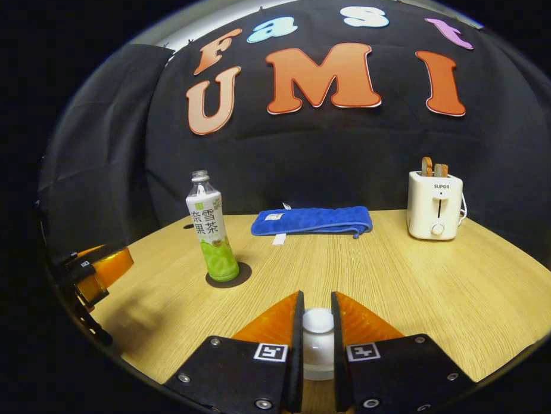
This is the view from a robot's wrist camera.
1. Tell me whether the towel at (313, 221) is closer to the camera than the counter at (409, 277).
No.
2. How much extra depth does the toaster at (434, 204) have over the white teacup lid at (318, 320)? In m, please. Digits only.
0.215
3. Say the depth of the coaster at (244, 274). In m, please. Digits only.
0.338
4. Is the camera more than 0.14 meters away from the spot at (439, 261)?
Yes.
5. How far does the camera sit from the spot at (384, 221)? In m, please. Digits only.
0.528
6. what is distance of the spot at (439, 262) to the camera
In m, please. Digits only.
0.254
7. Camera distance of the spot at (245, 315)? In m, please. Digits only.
0.226
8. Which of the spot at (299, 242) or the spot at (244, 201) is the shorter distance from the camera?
spot at (299, 242)
